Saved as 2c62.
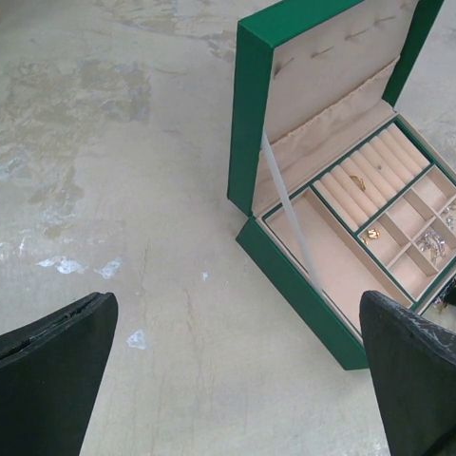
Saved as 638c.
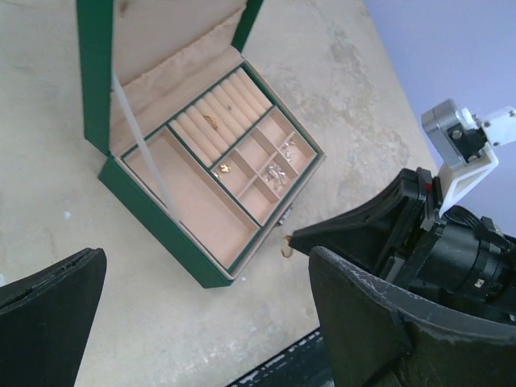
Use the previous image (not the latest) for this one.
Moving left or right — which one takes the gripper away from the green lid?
Left.
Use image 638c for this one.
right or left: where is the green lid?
Left.
